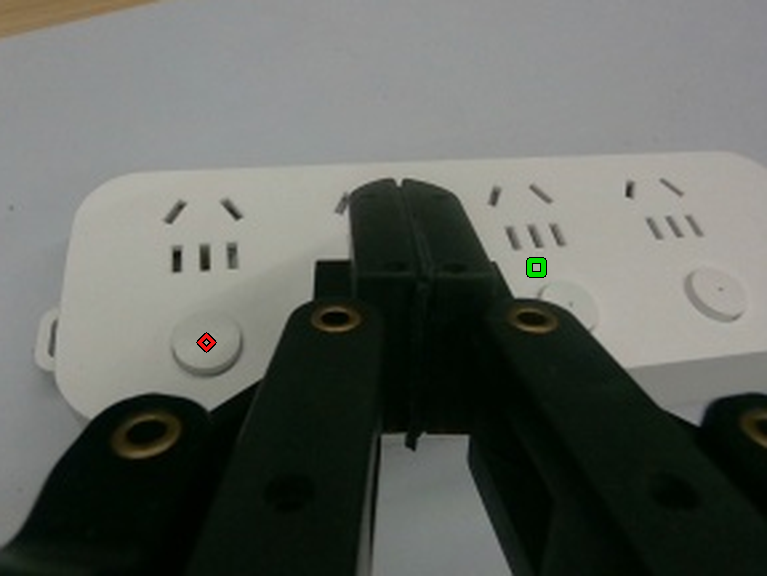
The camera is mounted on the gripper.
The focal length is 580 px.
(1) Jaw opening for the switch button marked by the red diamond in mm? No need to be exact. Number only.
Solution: 14
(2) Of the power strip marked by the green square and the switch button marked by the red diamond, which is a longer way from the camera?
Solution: power strip
